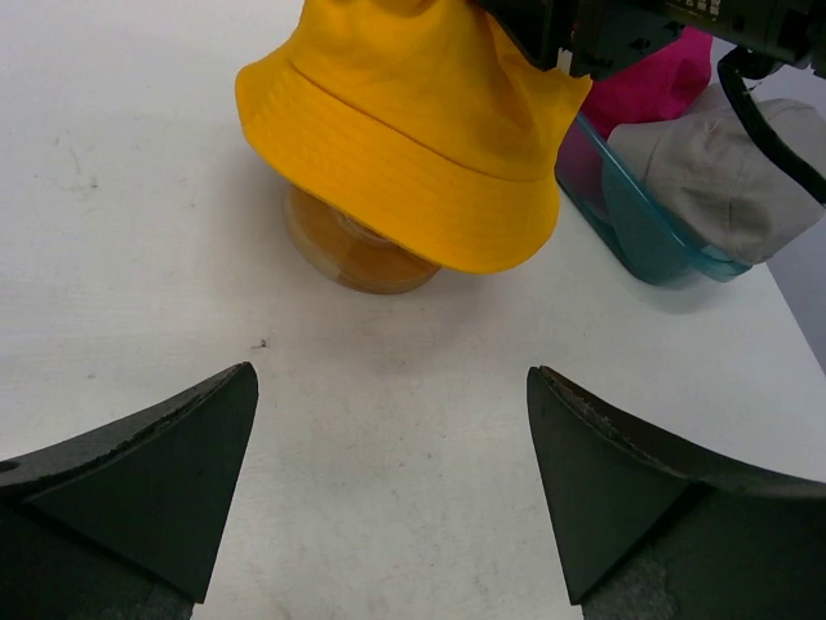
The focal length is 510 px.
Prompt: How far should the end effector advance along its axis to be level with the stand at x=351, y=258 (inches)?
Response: 8.2 in.

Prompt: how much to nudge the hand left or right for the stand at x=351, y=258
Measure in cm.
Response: Left: 4.4 cm.

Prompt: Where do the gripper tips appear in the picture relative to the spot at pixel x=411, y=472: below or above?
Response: Above.

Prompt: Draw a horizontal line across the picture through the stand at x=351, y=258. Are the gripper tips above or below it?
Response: Below.

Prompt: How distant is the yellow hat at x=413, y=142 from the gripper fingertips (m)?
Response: 0.175 m.

